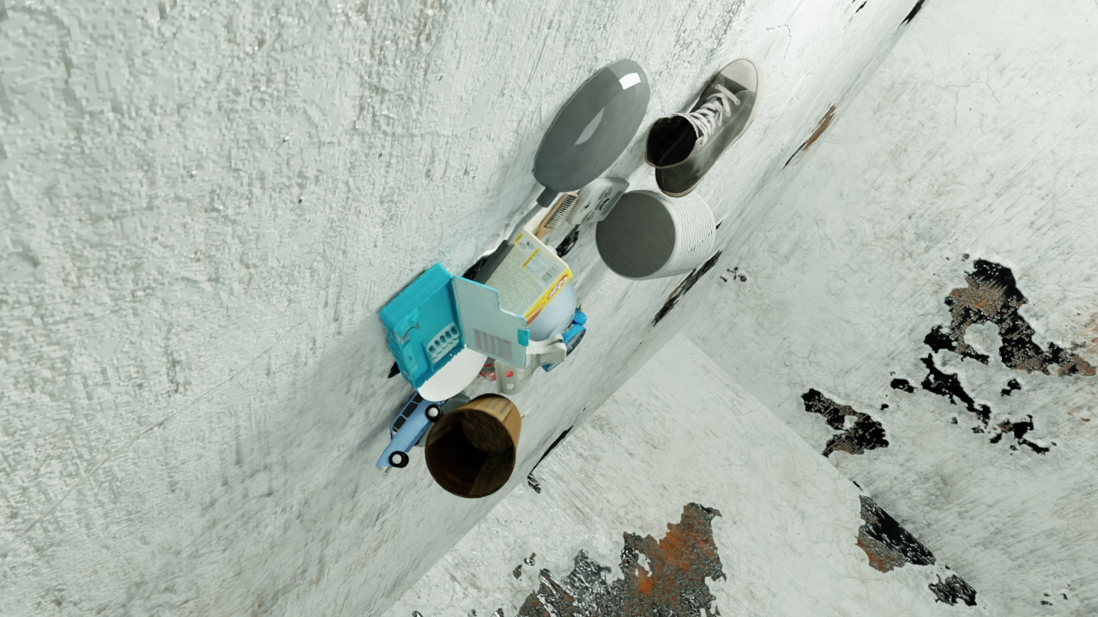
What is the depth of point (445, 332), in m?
0.914
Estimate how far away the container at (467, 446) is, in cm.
120.0
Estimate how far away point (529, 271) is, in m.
1.000
